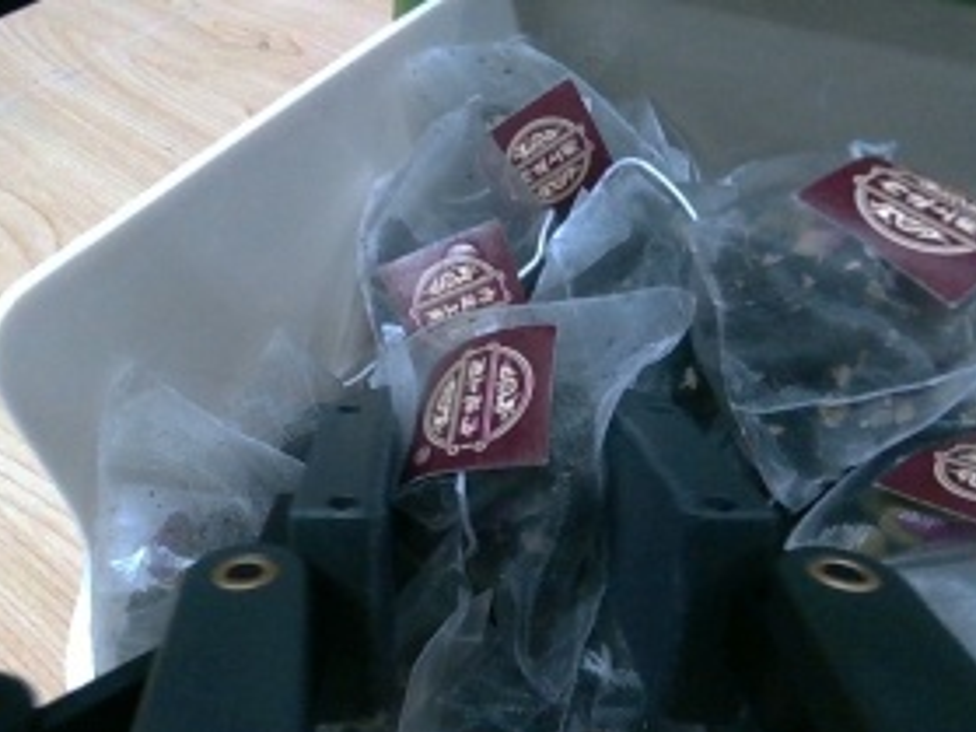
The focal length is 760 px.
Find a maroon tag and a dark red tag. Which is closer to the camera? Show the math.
Maroon tag: at (946, 236), depth ≈ 8.1 cm
Dark red tag: at (550, 138), depth ≈ 12.6 cm
Compare the depths: 8.1 < 12.6
Closer: maroon tag
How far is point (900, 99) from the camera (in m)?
0.116
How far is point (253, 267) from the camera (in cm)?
11.7
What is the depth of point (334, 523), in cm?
7.2
